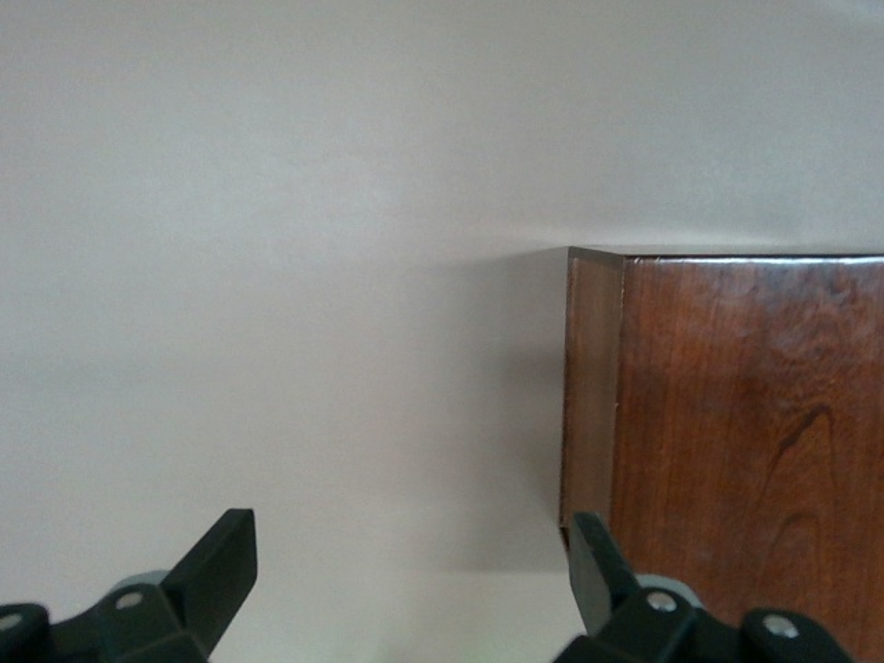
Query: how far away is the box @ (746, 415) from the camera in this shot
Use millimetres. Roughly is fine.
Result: ~409 mm.
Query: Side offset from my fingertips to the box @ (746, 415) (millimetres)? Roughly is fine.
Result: 241 mm right.
